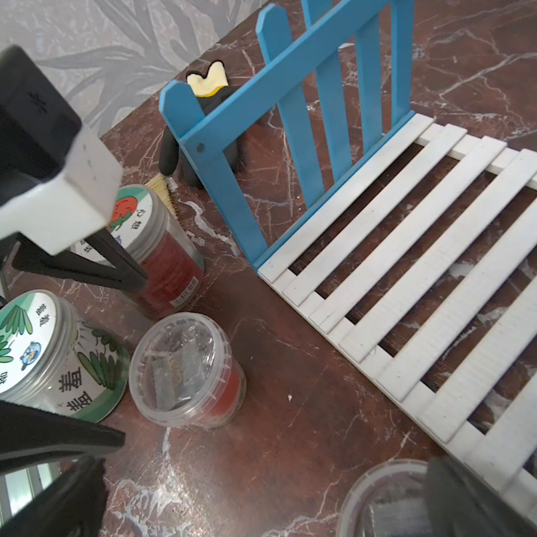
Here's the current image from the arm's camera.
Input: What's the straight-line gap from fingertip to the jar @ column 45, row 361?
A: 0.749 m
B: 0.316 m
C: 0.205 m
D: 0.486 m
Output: C
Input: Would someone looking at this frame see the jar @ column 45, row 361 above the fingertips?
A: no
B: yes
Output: B
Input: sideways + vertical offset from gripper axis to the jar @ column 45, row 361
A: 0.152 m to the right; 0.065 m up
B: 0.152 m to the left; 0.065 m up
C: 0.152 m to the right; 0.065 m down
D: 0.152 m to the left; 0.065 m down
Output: D
